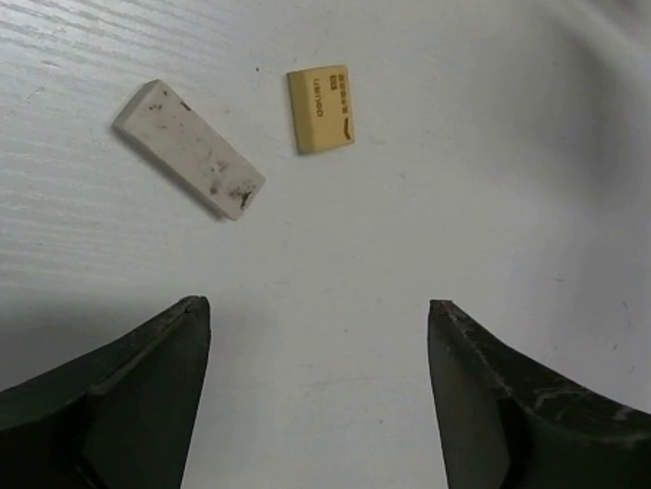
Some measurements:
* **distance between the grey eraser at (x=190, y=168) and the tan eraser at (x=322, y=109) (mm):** 60
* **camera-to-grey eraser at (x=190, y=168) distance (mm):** 199
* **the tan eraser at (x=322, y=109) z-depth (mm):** 227
